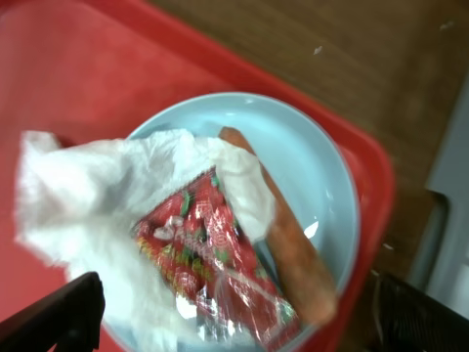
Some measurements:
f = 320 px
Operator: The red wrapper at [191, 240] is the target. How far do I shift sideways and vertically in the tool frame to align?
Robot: Shift 0.027 m left and 0.037 m down.
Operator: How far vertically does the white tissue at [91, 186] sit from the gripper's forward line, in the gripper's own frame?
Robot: That's 0.001 m up, gripper frame.
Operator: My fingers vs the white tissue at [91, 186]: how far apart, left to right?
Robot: About 0.072 m left, I think.
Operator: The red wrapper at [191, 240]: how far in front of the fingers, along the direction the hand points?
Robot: Roughly 0.073 m ahead of the tips.
